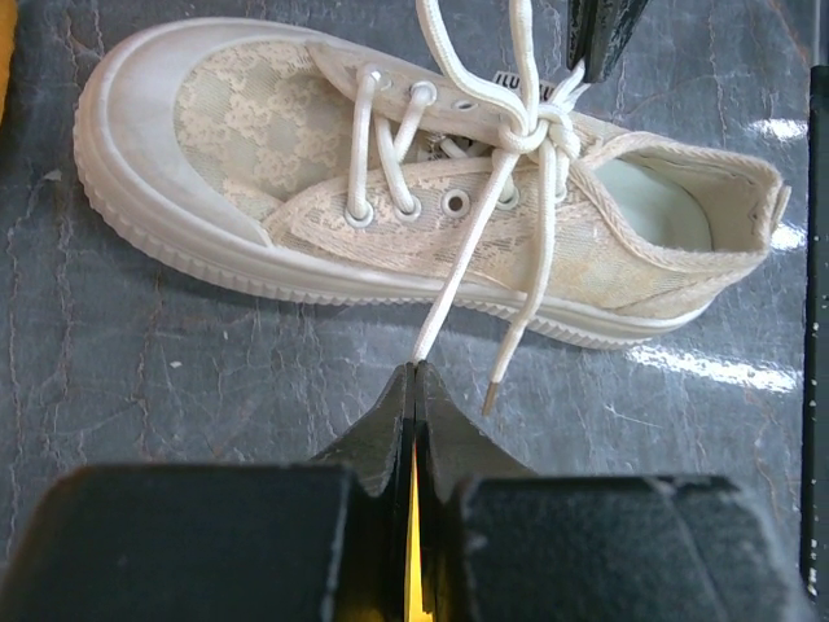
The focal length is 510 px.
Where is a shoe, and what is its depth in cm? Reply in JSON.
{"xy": [231, 154], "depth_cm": 16.2}
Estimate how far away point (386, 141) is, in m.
0.161
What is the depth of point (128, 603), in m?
0.029
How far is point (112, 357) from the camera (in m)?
0.183
